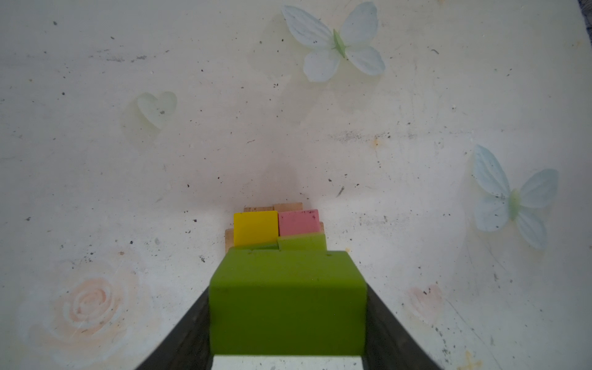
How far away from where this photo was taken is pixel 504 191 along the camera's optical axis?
0.714 ft

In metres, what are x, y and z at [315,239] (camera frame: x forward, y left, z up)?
(0.128, -0.017, -0.035)

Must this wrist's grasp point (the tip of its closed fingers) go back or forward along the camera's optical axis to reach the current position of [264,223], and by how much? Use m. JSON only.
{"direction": "forward", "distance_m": 0.045}

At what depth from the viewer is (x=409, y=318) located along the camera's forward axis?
18.8 centimetres

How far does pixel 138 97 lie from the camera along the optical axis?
0.610ft

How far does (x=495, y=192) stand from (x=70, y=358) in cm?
39.9

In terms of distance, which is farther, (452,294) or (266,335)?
(452,294)

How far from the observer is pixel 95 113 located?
0.18 metres

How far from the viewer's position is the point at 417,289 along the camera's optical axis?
0.19m

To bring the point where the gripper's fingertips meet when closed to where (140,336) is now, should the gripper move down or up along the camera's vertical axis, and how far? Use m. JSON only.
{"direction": "down", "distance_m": 0.065}

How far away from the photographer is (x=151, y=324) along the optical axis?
16.4 cm

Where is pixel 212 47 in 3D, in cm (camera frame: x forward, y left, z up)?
(20.1, 7.3, 11.8)

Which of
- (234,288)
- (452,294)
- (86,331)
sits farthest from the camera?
(452,294)

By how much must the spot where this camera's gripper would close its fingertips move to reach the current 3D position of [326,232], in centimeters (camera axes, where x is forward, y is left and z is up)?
(9.6, -3.6, 0.4)

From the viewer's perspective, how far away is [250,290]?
79mm

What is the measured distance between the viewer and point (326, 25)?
0.22 meters

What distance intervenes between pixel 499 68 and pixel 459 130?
9.4 centimetres

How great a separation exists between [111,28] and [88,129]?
0.302 ft

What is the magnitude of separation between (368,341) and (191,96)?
209mm

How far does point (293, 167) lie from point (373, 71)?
0.13 metres

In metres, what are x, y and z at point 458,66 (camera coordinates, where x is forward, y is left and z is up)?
(0.232, -0.190, 0.117)

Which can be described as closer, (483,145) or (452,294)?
(452,294)

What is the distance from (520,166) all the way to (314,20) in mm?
265

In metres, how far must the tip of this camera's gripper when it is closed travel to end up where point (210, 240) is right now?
0.11

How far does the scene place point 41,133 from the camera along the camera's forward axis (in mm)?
173

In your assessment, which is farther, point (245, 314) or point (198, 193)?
point (198, 193)

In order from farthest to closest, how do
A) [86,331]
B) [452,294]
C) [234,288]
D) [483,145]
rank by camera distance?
[483,145] → [452,294] → [86,331] → [234,288]
